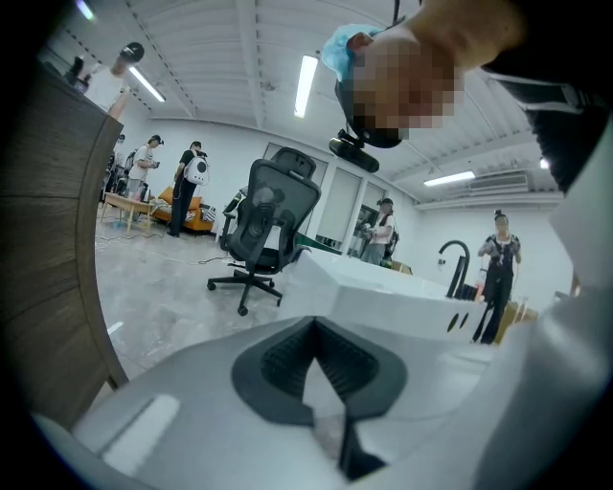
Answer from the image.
Is there an office chair in view? Reply YES or NO.
YES
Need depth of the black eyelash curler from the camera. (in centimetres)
not in the image
